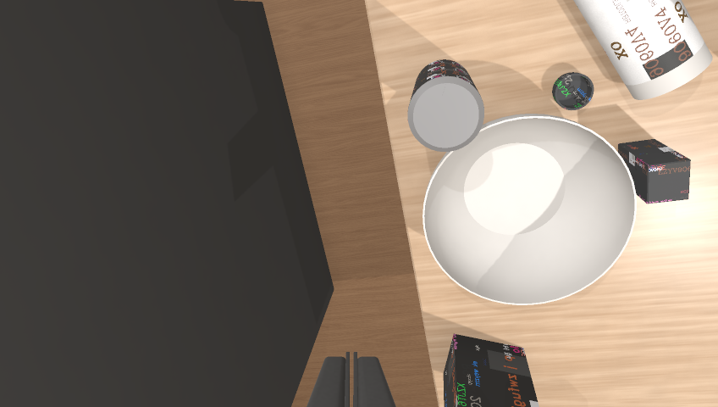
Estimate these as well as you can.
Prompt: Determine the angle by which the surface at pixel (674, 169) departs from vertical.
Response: 90°

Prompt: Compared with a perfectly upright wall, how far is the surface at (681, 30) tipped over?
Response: 64°

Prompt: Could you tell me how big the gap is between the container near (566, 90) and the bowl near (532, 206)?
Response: 2.1 cm

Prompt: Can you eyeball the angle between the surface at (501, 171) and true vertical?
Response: 90°

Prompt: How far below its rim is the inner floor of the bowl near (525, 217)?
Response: 6.9 cm

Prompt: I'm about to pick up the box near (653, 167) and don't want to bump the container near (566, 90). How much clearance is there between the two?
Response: 5.4 cm

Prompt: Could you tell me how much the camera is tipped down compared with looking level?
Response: 67°

